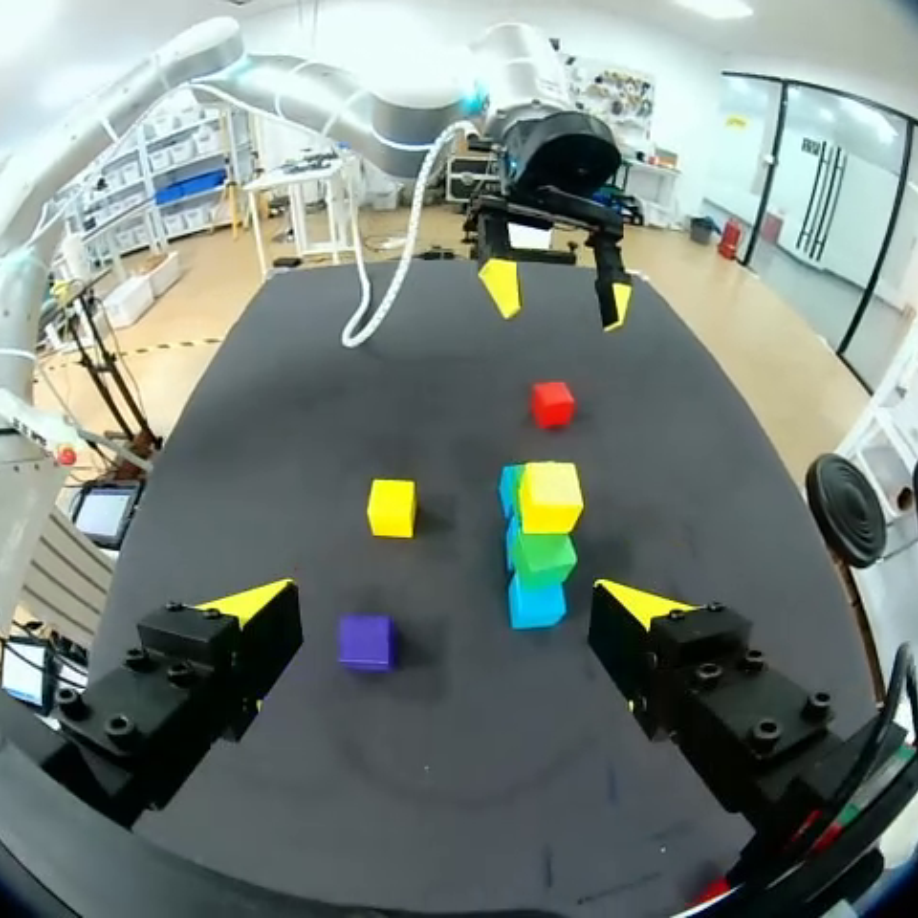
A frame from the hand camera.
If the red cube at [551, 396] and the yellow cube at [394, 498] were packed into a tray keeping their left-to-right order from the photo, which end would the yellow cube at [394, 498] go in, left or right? Left
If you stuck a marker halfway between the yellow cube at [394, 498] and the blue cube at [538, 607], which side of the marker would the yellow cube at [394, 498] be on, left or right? Left
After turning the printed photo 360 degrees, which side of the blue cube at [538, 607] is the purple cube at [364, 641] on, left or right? Left
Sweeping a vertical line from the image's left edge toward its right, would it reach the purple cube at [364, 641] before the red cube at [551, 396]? Yes
